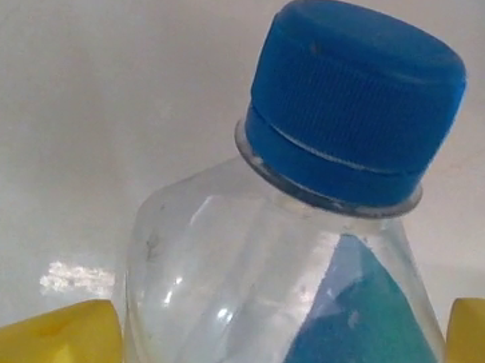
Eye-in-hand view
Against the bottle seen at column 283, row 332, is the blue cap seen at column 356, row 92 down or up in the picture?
Up.
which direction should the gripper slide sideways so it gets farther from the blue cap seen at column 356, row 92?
Left.
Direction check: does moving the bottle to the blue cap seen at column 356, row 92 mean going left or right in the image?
Right.
